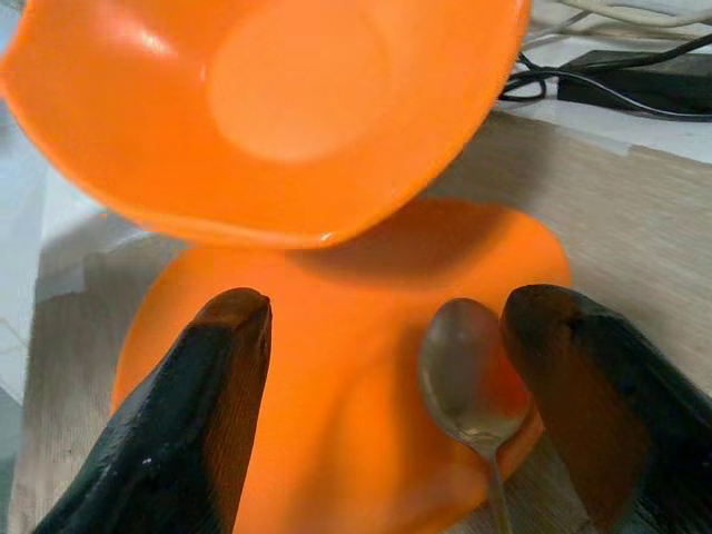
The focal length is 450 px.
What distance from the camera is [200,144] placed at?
0.212 meters

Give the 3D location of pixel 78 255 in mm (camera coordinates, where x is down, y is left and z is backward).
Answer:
(-6, 236, -377)

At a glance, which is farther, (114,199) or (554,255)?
(554,255)

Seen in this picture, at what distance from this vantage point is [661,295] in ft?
0.696

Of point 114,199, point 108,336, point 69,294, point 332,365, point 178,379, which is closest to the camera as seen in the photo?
point 178,379

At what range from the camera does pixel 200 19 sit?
0.225m

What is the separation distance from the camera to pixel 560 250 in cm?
23.0

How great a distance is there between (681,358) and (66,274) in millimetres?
408

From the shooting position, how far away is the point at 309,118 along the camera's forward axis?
20.7 cm

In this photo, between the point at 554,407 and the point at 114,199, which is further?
the point at 114,199

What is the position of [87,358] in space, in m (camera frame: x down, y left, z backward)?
(0.058, 0.161, -0.266)

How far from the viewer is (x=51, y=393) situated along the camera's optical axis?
0.249 m

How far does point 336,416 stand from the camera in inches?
7.38

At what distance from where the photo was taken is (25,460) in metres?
0.218

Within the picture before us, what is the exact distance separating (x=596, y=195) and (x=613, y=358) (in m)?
0.254

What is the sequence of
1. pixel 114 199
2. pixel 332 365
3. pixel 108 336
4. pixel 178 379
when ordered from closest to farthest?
1. pixel 178 379
2. pixel 114 199
3. pixel 332 365
4. pixel 108 336

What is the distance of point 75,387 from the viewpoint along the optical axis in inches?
9.78

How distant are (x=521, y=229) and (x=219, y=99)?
0.173 meters

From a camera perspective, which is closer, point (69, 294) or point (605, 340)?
point (605, 340)

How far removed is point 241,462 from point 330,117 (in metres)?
0.163

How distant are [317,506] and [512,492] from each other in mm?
68

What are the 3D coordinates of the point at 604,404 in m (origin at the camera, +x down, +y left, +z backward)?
(0.022, -0.038, -0.067)

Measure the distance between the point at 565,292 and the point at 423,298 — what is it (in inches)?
5.57
